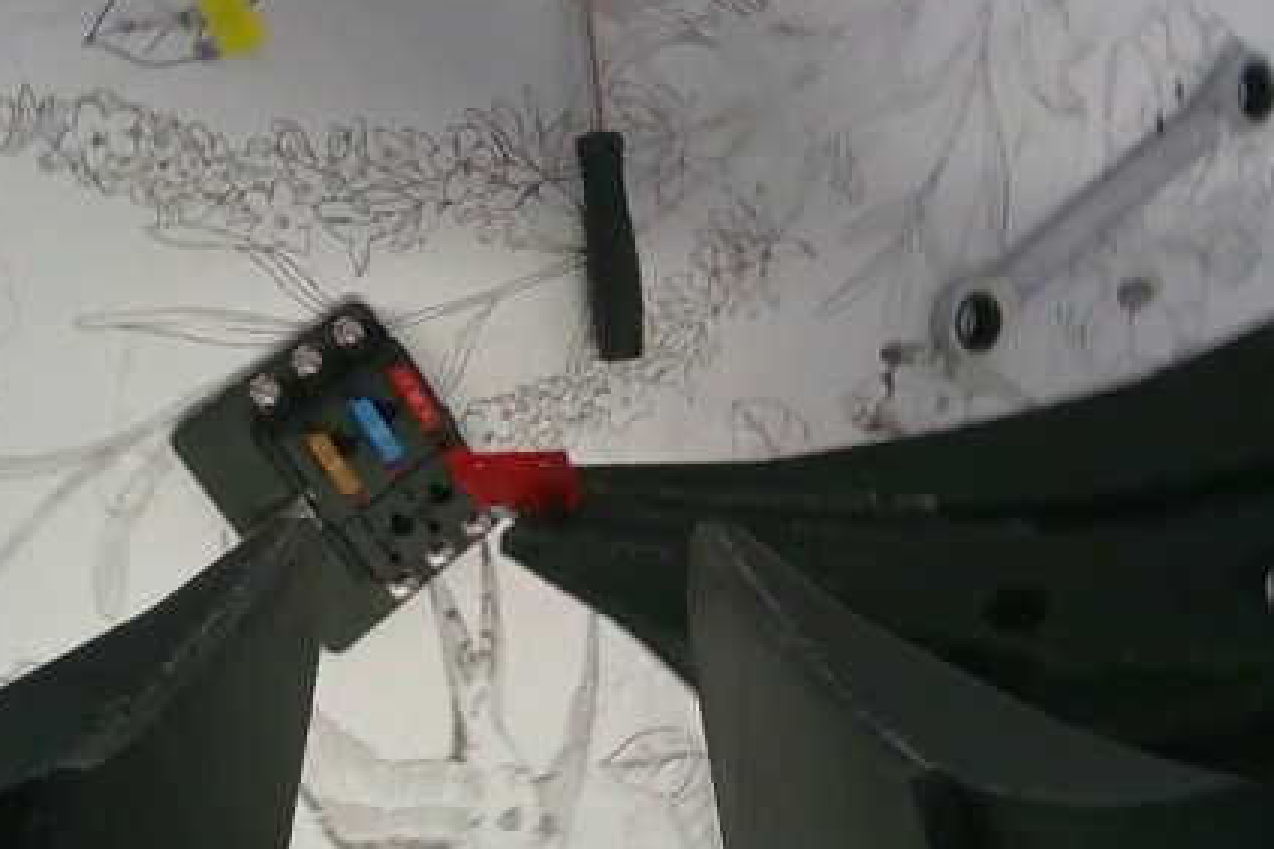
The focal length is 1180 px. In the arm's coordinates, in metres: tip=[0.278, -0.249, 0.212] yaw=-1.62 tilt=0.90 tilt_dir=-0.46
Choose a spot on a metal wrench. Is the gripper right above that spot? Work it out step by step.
Metal wrench: at (974, 308)
Going straight down, the gripper lands at: (160, 417)
Gap right in the picture ≈ 0.318 m
Gap up in the picture ≈ 0.032 m
Picture right, in the arm's axes = (cos(yaw), sin(yaw)) = (cos(-1.62), sin(-1.62)) = (-0.049, -0.999)
Picture up, in the arm's axes = (-sin(yaw), cos(yaw)) = (0.999, -0.049)
Move = gap right × picture right + gap up × picture up = 0.318 × (-0.049, -0.999) + 0.032 × (0.999, -0.049) = (0.016, -0.319) m
New position = tip + move = (0.278, -0.249) + (0.016, -0.319) = (0.294, -0.568) m
Length of the move = √(0.016² + (-0.319)²) = 0.319 m
Lined up (within 0.02 m)? 0.319 ≥ 0.02, so no
